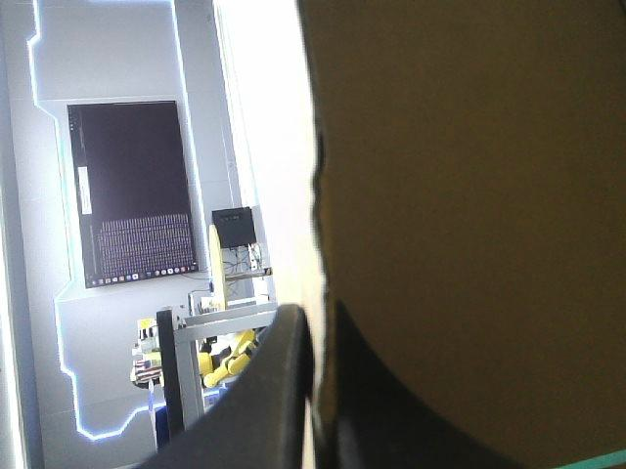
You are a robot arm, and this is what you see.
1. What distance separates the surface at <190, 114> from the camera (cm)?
Close to 391.4 cm.
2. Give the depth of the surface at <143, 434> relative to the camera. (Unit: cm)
Roughly 360.9 cm.
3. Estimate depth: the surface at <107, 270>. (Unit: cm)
Estimated at 364.7 cm.
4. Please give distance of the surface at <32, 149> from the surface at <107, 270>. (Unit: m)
Straight line: 1.040 m.
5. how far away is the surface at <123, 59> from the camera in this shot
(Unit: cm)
That's 384.4 cm.
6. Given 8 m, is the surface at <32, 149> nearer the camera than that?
Yes
